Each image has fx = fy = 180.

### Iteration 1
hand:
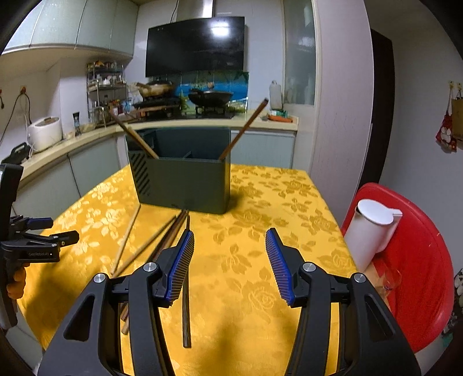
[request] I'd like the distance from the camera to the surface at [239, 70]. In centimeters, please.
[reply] about 126.8cm
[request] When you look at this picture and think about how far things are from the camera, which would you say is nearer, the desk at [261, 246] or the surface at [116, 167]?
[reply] the desk at [261, 246]
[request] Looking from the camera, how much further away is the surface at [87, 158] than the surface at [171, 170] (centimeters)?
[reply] about 47.3cm

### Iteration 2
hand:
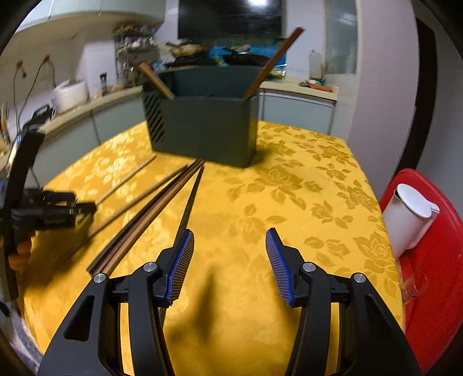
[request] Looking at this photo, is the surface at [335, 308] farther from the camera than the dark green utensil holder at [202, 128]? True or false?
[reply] false
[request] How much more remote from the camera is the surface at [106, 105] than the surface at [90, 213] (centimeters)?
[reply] about 54.2cm
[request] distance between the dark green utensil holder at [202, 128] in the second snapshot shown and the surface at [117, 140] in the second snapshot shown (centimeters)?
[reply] about 31.9cm
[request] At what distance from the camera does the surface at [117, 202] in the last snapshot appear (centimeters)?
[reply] about 22.3cm

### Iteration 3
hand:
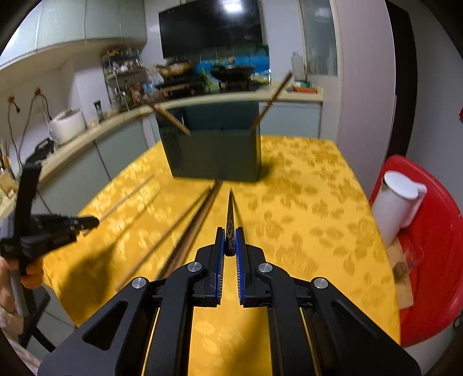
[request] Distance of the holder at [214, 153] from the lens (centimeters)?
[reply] about 35.1cm
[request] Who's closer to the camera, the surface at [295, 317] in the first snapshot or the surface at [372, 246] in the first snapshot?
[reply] the surface at [295, 317] in the first snapshot
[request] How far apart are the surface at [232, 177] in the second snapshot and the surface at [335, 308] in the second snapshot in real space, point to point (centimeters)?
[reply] about 22.2cm

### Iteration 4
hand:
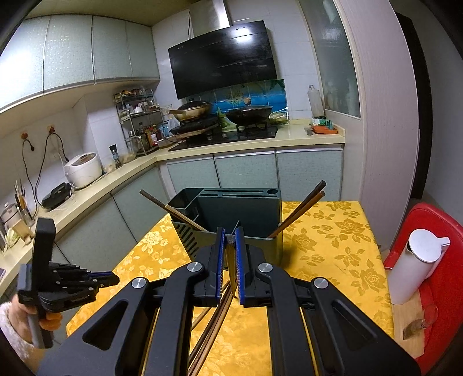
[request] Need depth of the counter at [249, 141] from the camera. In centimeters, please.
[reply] about 96.0cm
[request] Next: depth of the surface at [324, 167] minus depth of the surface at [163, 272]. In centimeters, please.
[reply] about 50.7cm

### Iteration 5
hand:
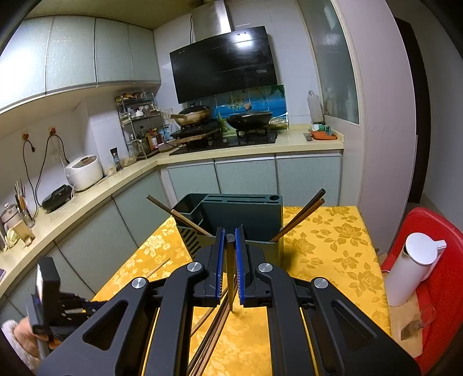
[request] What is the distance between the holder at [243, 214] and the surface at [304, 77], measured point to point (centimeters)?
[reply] about 136.5cm
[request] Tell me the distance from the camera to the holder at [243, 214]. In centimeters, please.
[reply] about 33.1cm
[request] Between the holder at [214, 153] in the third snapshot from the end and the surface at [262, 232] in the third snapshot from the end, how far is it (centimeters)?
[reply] about 18.2cm
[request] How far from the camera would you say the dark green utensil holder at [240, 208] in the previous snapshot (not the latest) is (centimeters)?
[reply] about 31.8cm
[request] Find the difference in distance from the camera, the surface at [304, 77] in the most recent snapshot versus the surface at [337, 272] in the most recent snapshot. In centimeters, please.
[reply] about 83.0cm
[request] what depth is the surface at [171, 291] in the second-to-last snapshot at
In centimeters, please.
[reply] about 6.2cm
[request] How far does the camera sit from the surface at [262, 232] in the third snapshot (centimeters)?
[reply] about 26.6cm
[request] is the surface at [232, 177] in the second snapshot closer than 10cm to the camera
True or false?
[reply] false
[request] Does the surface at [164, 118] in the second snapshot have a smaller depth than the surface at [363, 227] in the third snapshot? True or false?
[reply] false
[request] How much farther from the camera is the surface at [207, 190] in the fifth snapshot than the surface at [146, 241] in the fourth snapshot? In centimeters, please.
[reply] 68.5cm
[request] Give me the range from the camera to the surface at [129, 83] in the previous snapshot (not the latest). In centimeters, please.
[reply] about 112.1cm
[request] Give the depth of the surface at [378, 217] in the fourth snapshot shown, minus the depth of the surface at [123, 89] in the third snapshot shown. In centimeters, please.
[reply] -50.7cm
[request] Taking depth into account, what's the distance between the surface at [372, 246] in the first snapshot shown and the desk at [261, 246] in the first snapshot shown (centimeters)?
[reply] about 39.5cm
